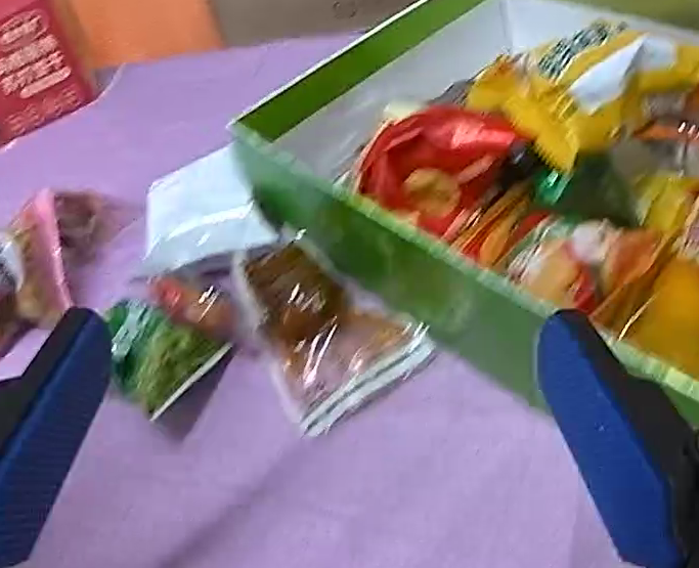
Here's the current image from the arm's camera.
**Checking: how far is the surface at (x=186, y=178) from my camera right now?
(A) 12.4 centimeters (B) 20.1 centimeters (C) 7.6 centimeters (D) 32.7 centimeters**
(D) 32.7 centimeters

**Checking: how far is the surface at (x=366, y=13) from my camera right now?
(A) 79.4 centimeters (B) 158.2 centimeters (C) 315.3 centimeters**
(A) 79.4 centimeters

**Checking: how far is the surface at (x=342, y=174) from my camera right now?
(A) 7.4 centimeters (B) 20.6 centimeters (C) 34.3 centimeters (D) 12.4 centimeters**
(C) 34.3 centimeters

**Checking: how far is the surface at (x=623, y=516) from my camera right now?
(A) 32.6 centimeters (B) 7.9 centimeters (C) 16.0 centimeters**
(B) 7.9 centimeters

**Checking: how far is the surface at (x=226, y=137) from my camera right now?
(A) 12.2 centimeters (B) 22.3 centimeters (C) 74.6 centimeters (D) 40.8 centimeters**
(D) 40.8 centimeters

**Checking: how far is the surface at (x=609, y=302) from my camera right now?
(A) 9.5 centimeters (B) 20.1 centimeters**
(B) 20.1 centimeters

